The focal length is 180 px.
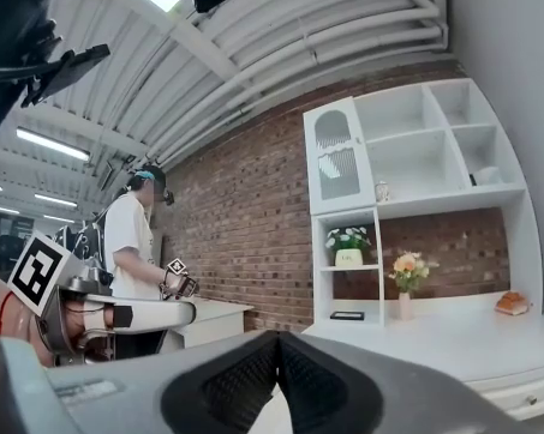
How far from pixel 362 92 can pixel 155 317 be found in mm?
1758

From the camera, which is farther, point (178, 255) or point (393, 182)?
point (178, 255)

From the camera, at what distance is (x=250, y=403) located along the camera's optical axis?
6.3 centimetres

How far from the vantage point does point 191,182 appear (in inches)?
84.87

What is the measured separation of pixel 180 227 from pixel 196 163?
0.827 metres

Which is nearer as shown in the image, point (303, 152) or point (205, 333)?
point (205, 333)

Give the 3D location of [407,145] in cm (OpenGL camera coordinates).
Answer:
(67.2, 37.8, -76.3)

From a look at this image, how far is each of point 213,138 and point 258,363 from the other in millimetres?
2441

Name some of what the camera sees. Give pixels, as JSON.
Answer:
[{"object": "desk", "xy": [459, 345]}]

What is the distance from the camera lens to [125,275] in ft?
2.194

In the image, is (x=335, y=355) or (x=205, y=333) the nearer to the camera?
(x=335, y=355)

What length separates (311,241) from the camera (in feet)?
3.773

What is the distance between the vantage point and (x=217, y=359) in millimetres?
63

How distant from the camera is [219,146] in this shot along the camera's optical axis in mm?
2028

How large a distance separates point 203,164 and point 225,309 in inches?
66.14

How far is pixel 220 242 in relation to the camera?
1.608 m

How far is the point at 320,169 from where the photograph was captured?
2.907ft

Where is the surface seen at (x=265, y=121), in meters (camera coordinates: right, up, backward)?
(-0.063, 0.944, -1.715)
